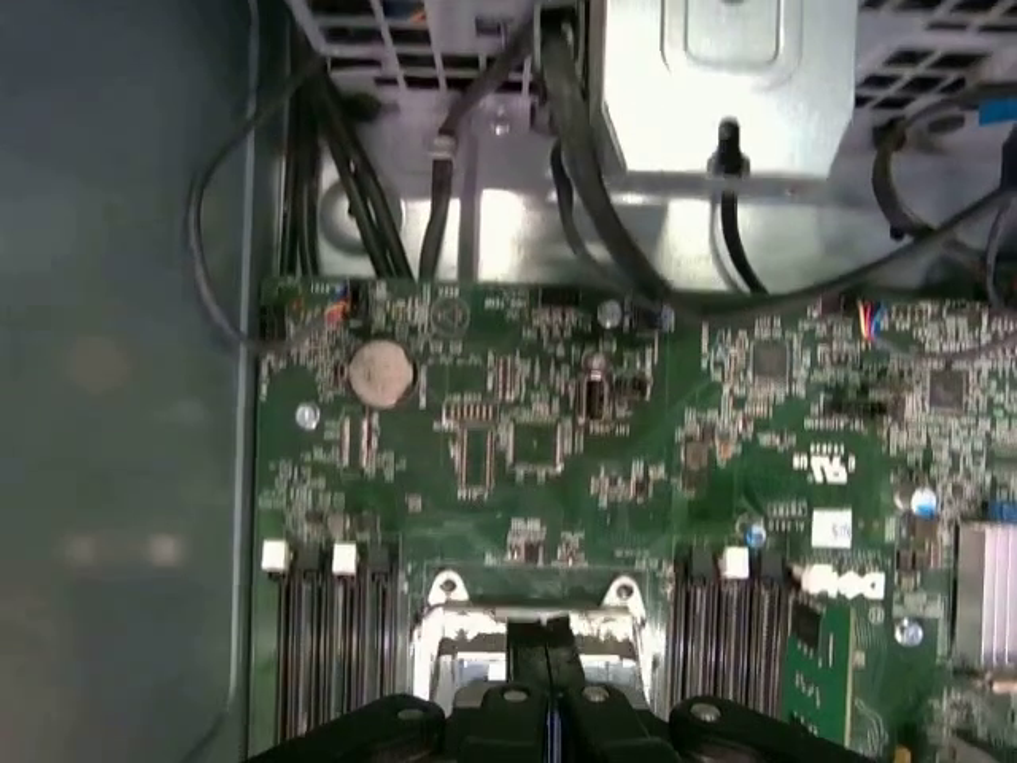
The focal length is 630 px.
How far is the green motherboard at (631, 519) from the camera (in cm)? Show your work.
Actual size: about 22.8 cm
Edge pixels: (256, 514), (975, 524)
Size in pixels = sqrt((975 - 256)^2 + (524 - 514)^2) = 719 px
Depth = focal length * actual size / size in pixels = 630 * 22.8 / 719 = 20.0 cm
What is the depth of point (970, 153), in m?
0.215
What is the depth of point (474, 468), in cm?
20.0
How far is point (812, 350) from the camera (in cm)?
20.1
